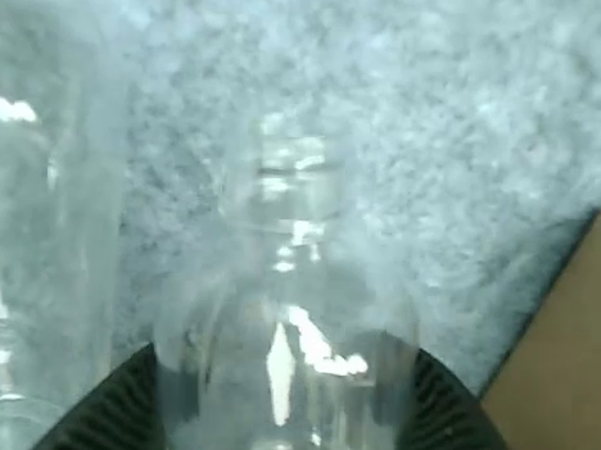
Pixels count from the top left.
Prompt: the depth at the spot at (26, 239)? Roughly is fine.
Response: 11 cm

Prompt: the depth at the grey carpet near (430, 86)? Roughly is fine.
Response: 10 cm

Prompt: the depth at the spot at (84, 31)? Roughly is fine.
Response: 10 cm

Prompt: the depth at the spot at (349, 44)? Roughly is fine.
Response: 10 cm

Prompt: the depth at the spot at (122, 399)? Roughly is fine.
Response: 10 cm

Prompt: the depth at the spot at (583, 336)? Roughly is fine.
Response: 10 cm

